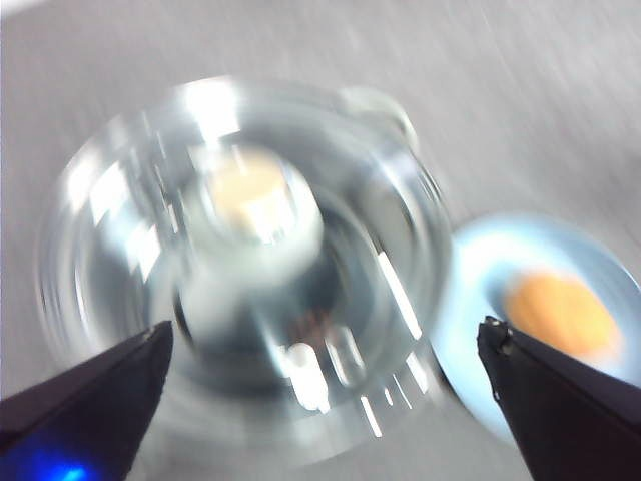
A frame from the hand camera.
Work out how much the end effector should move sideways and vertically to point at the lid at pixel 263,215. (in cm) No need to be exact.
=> 3 cm left, 0 cm up
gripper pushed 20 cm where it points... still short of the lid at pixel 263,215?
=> nope
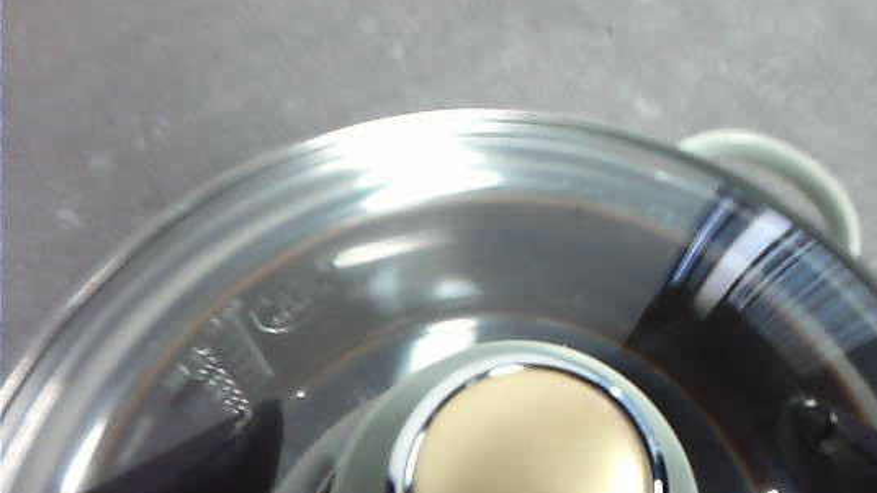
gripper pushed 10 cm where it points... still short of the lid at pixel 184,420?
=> nope
